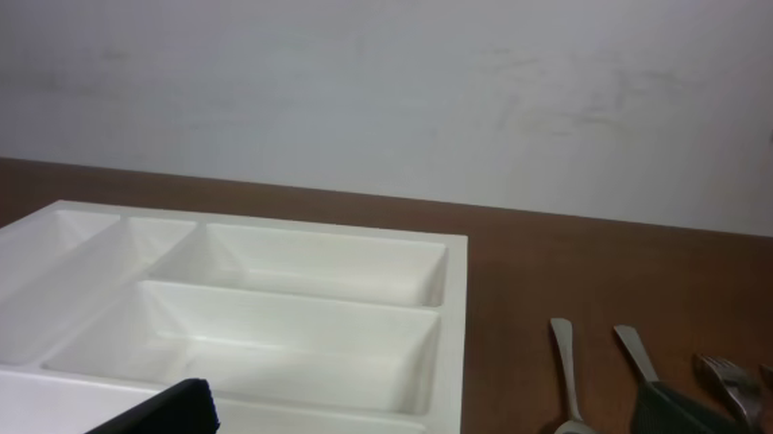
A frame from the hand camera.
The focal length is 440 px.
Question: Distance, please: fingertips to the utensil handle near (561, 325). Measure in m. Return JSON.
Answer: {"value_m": 0.327}

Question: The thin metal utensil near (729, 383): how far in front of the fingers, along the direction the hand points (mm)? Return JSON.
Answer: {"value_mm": 182}

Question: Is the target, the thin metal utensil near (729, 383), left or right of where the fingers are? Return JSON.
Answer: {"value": "right"}

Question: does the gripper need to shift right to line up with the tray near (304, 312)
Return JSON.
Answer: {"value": false}

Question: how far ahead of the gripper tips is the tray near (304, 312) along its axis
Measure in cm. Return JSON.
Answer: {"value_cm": 21.2}

